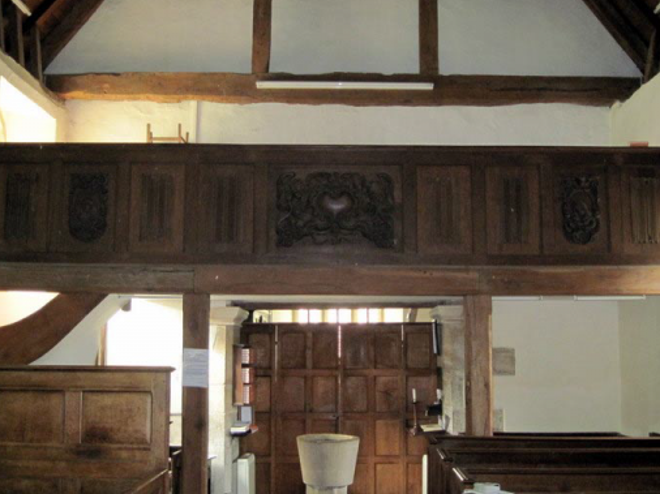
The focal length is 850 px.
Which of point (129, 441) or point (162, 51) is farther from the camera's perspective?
point (162, 51)

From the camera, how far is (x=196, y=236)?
7.17 metres

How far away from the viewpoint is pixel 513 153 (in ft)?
24.0

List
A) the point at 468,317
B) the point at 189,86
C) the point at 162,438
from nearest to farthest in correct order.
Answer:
the point at 162,438, the point at 468,317, the point at 189,86

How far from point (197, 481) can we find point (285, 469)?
15.1 feet

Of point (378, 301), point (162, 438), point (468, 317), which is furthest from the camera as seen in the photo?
point (378, 301)

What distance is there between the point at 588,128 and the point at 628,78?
0.65 metres

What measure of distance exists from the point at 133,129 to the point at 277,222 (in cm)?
272

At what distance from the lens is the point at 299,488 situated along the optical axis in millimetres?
11297

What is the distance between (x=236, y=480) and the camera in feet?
34.2

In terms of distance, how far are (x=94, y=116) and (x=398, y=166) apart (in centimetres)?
366

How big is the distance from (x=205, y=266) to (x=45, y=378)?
177 cm

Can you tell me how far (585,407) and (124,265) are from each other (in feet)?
19.1

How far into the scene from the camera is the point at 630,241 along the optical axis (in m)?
7.24

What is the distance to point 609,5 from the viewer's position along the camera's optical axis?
28.5 ft

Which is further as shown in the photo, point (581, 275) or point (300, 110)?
point (300, 110)

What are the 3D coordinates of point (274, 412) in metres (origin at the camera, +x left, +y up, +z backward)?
(0.75, -2.23, -11.42)

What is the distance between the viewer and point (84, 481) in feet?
18.8

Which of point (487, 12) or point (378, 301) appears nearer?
point (487, 12)

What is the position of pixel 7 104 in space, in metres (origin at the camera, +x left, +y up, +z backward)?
(3.13, 1.38, -8.15)

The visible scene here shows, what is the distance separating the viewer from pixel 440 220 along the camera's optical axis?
23.8ft

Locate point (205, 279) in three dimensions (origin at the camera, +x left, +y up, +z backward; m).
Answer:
(1.05, -0.27, -7.10)

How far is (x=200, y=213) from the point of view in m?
7.20
